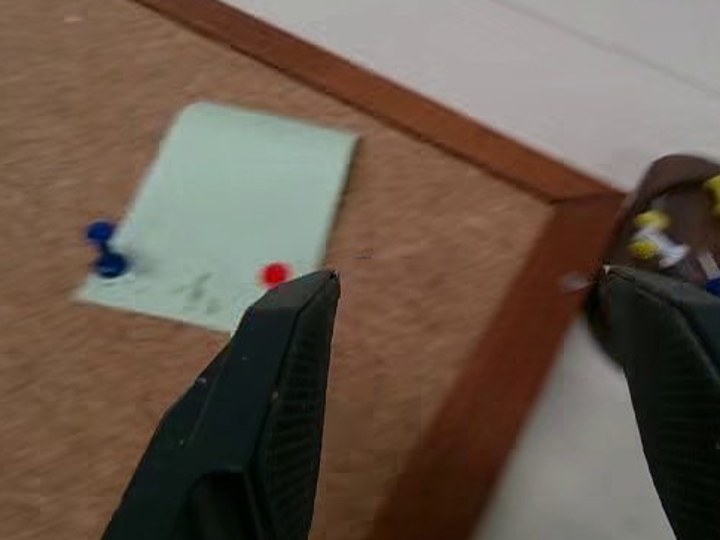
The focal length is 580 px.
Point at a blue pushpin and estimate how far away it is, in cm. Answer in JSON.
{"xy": [112, 264], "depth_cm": 13.5}
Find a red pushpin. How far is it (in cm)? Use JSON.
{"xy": [274, 271], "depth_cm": 13.7}
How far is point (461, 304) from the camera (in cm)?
14.5
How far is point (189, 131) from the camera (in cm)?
16.7
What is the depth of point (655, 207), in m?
0.175
